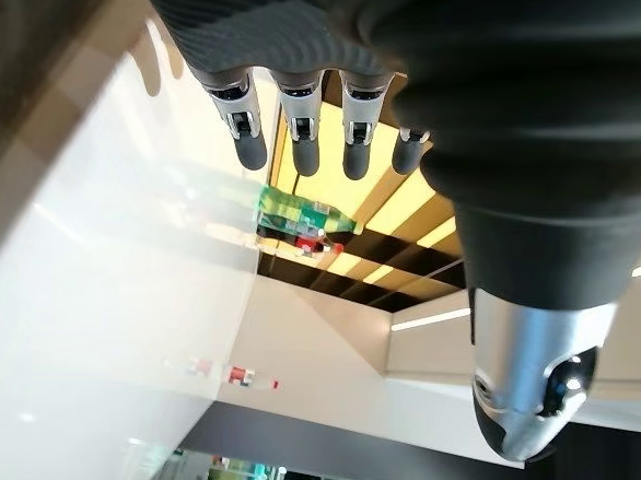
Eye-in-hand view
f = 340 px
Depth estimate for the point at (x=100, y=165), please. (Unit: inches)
Its depth is about 4.4 in.
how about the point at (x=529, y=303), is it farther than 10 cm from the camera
No.
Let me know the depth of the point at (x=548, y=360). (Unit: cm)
Roughly 7.3 cm from the viewpoint.
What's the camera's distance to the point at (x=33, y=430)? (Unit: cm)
I'd say 11.9 cm.
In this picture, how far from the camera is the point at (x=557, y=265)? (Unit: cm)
It's roughly 6.2 cm from the lens.
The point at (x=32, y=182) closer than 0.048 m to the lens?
No.
